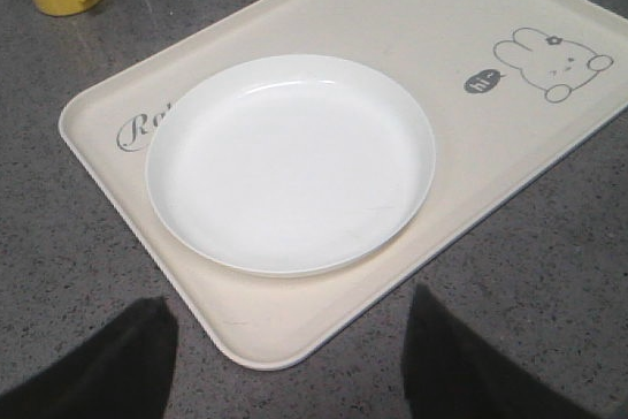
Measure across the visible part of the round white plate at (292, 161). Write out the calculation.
Actual size ≈ 18.3 cm
Edge pixels: (146, 165), (434, 165)
Apparent size = 434 − 146 = 288 px
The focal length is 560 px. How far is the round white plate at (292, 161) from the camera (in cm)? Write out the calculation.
Distance from the camera = focal length × actual size ÷ apparent size = 560 × 18.3 ÷ 288 = 35.6 cm
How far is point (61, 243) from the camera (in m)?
0.358
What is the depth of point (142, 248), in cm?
35.1
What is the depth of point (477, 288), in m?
0.315
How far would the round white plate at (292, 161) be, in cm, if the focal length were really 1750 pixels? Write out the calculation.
Distance from the camera = focal length × actual size ÷ apparent size = 1750 × 18.3 ÷ 288 = 111.2 cm
